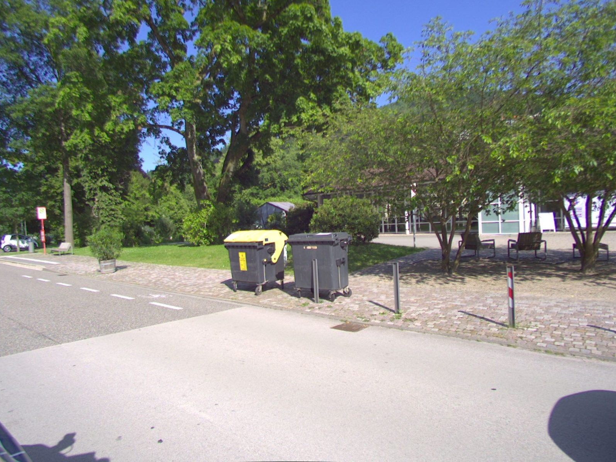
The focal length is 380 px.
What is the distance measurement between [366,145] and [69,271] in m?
13.9

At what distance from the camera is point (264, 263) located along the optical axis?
8.89 meters

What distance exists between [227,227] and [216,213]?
152 cm

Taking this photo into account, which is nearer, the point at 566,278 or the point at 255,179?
the point at 566,278

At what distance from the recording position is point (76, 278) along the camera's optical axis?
44.7 feet

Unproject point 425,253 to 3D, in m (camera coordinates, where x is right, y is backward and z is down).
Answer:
(4.34, -14.47, 0.81)

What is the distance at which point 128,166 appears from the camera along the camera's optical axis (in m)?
32.7

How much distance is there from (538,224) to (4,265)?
30626mm

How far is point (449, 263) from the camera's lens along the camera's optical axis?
11636mm

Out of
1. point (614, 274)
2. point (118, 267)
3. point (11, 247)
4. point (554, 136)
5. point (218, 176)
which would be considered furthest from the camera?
point (11, 247)

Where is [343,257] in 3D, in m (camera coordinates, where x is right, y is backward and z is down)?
(0.72, -7.91, 0.53)

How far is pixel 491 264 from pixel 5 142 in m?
33.0

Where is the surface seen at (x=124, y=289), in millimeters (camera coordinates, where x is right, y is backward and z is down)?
(-5175, -10605, 1597)

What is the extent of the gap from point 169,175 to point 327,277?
18789 mm

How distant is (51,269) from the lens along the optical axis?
16.5 metres

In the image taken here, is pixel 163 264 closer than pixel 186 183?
Yes

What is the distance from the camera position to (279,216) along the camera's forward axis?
36605mm

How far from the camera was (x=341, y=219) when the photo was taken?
15073 millimetres

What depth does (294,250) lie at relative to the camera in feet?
26.4

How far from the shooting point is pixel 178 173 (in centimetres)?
2455

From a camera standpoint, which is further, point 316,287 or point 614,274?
point 614,274

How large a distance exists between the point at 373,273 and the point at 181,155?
684 inches

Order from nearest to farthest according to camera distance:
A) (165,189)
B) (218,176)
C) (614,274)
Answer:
(614,274)
(218,176)
(165,189)
